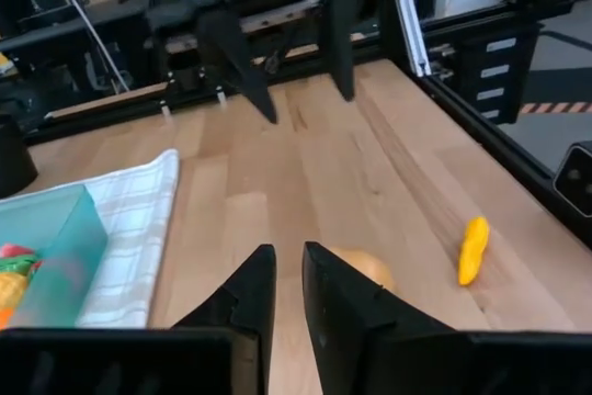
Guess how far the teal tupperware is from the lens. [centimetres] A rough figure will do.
39 cm or so.
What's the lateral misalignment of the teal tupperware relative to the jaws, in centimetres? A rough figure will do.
Just about 24 cm left.
